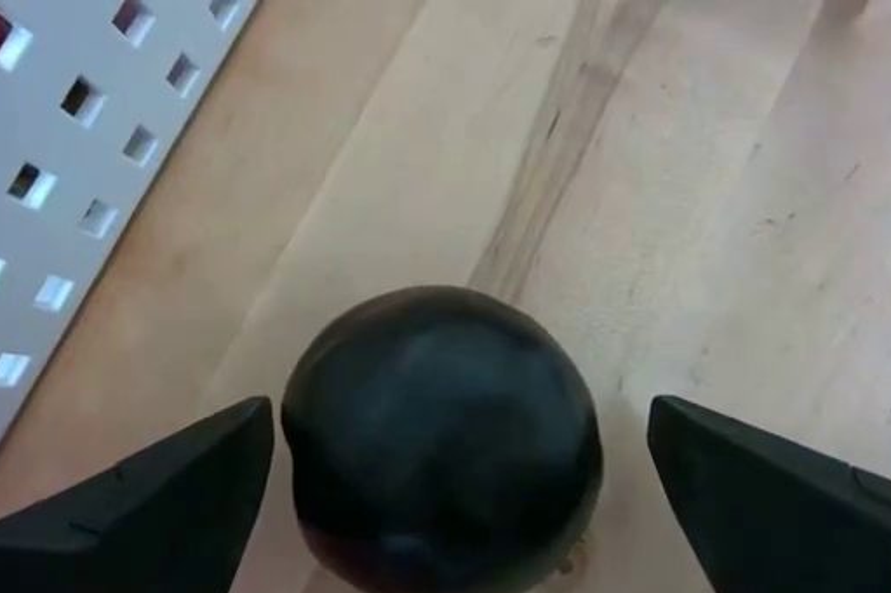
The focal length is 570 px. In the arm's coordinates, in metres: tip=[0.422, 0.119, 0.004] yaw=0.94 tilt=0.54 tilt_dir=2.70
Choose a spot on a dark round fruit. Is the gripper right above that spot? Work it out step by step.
Dark round fruit: at (442, 451)
Going straight down, the gripper lands at: (465, 416)
Gap right in the picture: about -0.003 m
Gap up in the picture: about -0.006 m
Picture right, in the arm's axes = (cos(yaw), sin(yaw)) = (cos(0.94), sin(0.94)) = (0.590, 0.808)
Picture up, in the arm's axes = (-sin(yaw), cos(yaw)) = (-0.808, 0.590)
Move = gap right * picture right + gap up * picture up = -0.003 * (0.590, 0.808) + (-0.006) * (-0.808, 0.590) = (0.003, -0.006) m
Target = tip + move = (0.422, 0.119) + (0.003, -0.006) = (0.425, 0.113) m
Length of the move = sqrt(0.003^2 + (-0.006)^2) = 0.007 m
Lined up (within 0.02 m)? 0.007 < 0.02, so yes
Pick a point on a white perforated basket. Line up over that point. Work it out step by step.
White perforated basket: at (11, 193)
Going straight down, the gripper lands at: (465, 416)
Gap right in the picture: about -0.087 m
Gap up in the picture: about 0.043 m
Picture right, in the arm's axes = (cos(yaw), sin(yaw)) = (cos(0.94), sin(0.94)) = (0.590, 0.808)
Picture up, in the arm's axes = (-sin(yaw), cos(yaw)) = (-0.808, 0.590)
Move = gap right * picture right + gap up * picture up = -0.087 * (0.590, 0.808) + 0.043 * (-0.808, 0.590) = (-0.086, -0.045) m
Target = tip + move = (0.422, 0.119) + (-0.086, -0.045) = (0.336, 0.074) m
Length of the move = sqrt((-0.086)^2 + (-0.045)^2) = 0.097 m
Lined up to begin with (within 0.02 m)? 0.097 >= 0.02, so no
